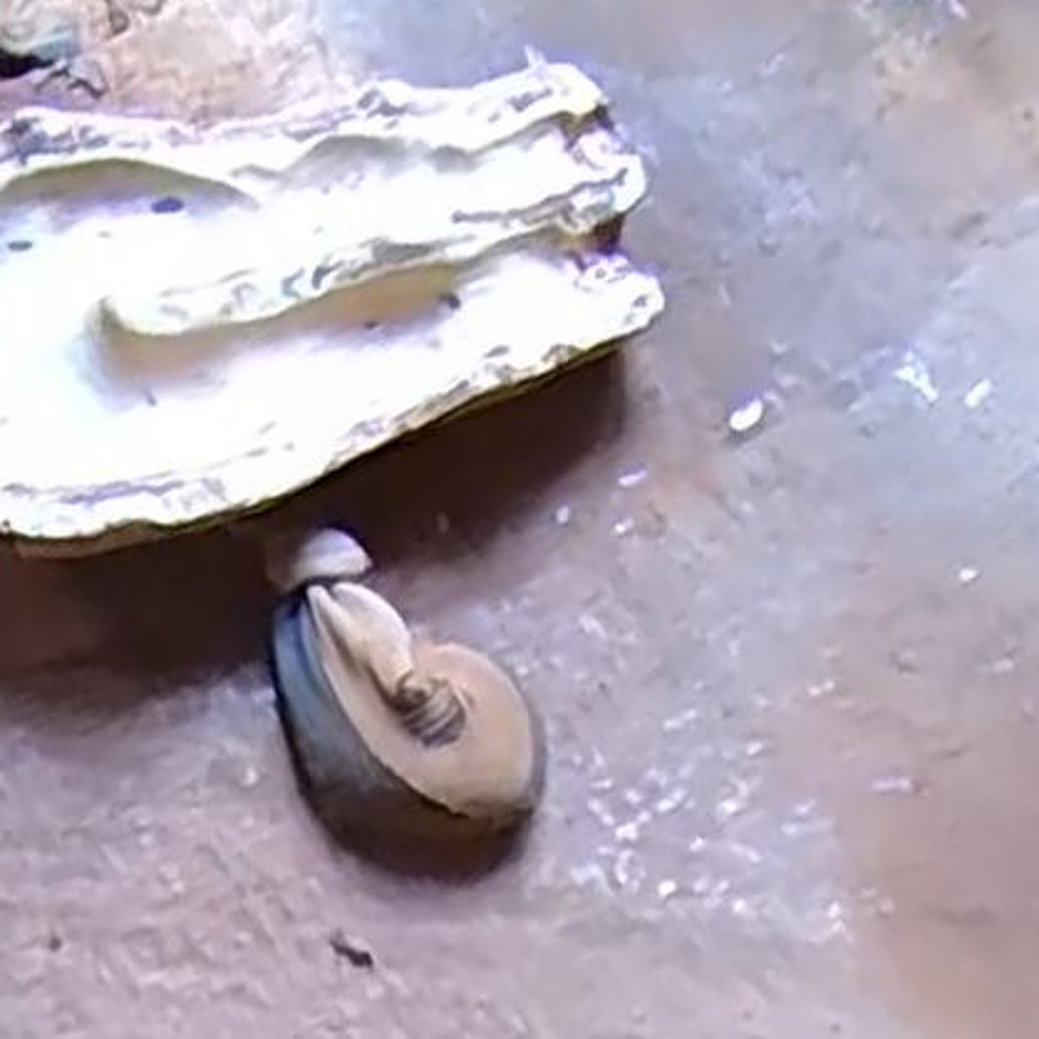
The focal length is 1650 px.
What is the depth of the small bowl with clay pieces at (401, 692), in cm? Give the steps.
Opposite edges: (340, 529), (340, 833)
Real size ≈ 13.5 cm
Size in pixels = 833 - 529 = 304 px
Depth = focal length * real size / size in pixels = 1650 * 13.5 / 304 = 73.3 cm
